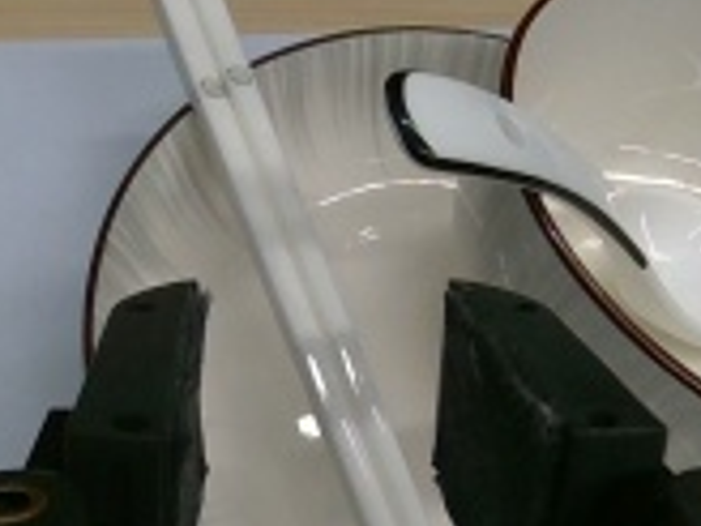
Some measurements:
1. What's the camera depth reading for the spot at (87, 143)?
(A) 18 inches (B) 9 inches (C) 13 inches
B
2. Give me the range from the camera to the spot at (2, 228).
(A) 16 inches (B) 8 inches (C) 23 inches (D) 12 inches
B
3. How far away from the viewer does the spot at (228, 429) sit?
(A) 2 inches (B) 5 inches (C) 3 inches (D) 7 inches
D
